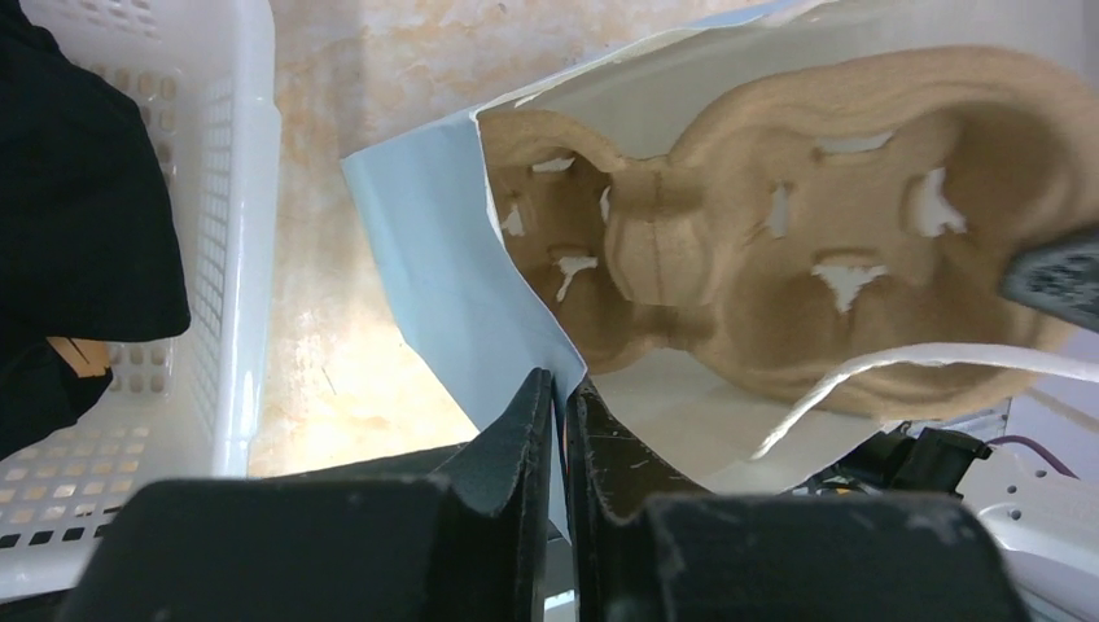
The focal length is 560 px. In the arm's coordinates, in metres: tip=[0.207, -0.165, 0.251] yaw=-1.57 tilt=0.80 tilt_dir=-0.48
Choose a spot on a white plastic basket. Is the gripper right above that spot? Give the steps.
White plastic basket: at (180, 51)
Going straight down, the gripper lands at: (397, 281)
Gap right in the picture ≈ -0.103 m
Gap up in the picture ≈ 0.121 m
Picture right, in the arm's axes = (cos(yaw), sin(yaw)) = (cos(-1.57), sin(-1.57)) = (0.001, -1.000)
Picture up, in the arm's axes = (-sin(yaw), cos(yaw)) = (1.000, 0.001)
Move = gap right × picture right + gap up × picture up = -0.103 × (0.001, -1.000) + 0.121 × (1.000, 0.001) = (0.121, 0.103) m
New position = tip + move = (0.207, -0.165) + (0.121, 0.103) = (0.328, -0.062) m
Distance to move = √(0.121² + 0.103²) = 0.159 m
Lined up (within 0.02 m)? 0.159 ≥ 0.02, so no
